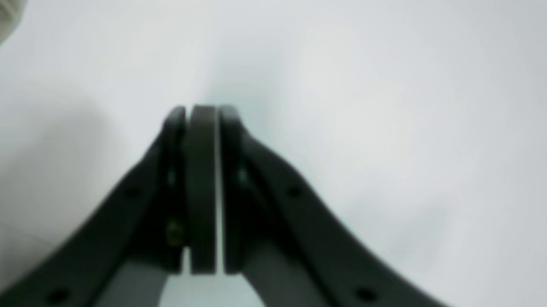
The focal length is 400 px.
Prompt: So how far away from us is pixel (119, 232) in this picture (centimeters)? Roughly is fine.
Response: 7 cm

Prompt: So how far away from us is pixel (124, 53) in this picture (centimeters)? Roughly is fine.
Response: 19 cm

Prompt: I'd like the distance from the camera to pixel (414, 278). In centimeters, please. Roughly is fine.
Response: 19 cm

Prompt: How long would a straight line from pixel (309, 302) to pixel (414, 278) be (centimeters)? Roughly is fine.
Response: 14 cm

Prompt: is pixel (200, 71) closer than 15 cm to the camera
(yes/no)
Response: no

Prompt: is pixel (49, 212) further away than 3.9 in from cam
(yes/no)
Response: yes

